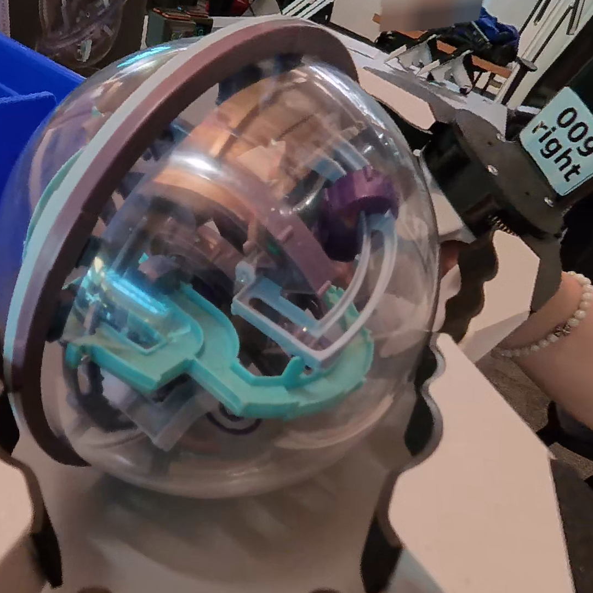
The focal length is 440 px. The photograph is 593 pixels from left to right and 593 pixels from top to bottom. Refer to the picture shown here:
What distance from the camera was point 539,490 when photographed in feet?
0.269

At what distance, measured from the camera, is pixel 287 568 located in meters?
0.180

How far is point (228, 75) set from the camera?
0.380 ft

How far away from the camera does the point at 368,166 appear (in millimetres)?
133

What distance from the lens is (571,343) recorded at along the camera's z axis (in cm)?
34.4

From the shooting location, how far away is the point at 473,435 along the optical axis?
94 millimetres

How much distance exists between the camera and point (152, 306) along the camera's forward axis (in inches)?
4.07

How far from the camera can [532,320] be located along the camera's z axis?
33.4 cm

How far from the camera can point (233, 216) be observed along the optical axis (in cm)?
10.8
